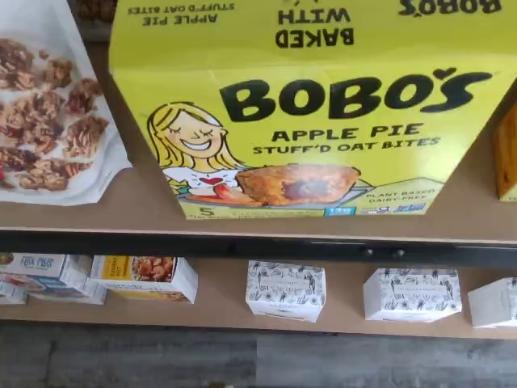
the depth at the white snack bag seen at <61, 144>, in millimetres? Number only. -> 273
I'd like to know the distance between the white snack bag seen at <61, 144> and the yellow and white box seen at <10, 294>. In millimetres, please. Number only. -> 760
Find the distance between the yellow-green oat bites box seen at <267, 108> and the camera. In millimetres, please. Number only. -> 200
